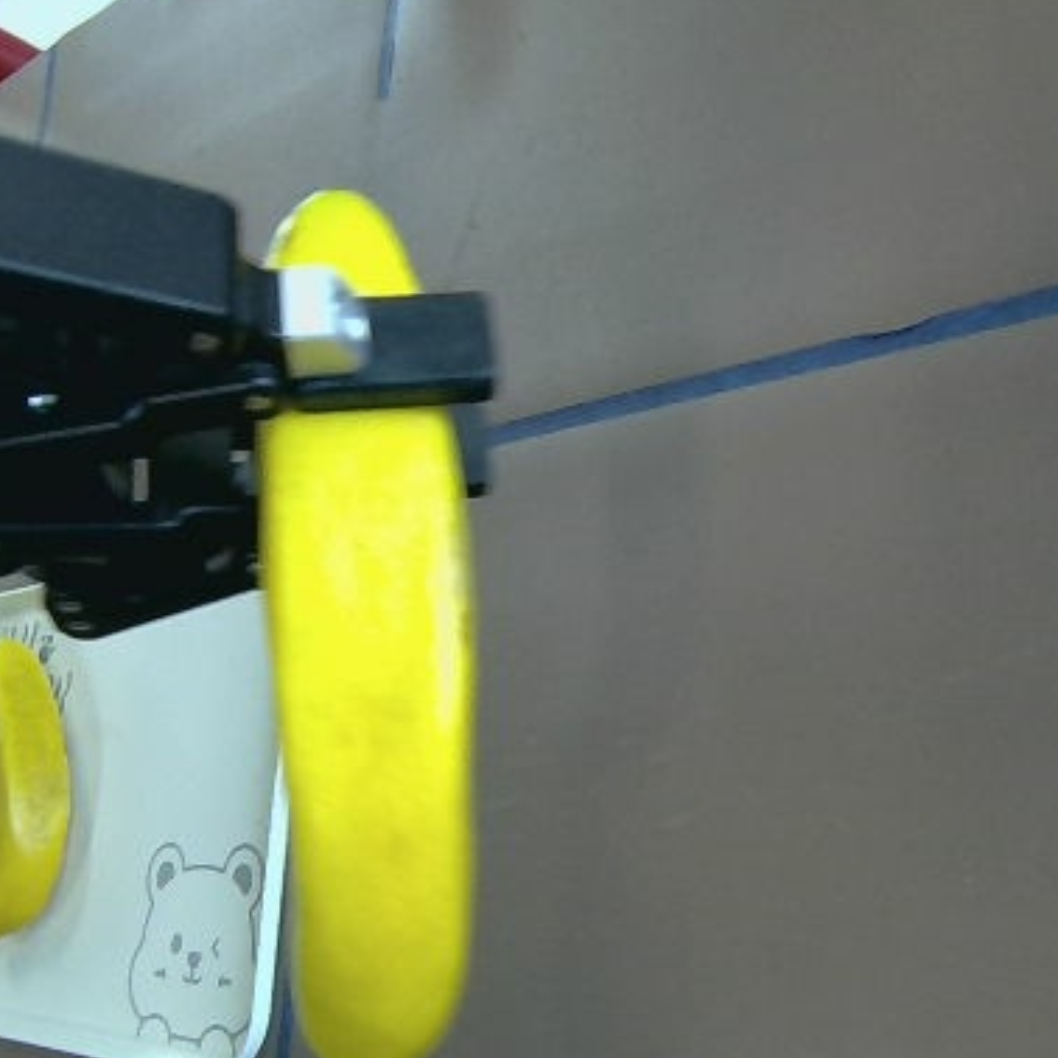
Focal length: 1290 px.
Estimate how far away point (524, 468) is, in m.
0.56
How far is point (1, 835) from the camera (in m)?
0.73
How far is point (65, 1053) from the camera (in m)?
0.71
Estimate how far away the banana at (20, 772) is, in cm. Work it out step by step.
True size ~ 16.9 cm
Edges: (12, 930), (27, 647)
Size in pixels = sqrt((27 - 12)**2 + (930 - 647)**2) = 283 px
Depth = focal length * true size / size in pixels = 1290 * 16.9 / 283 = 77.0 cm
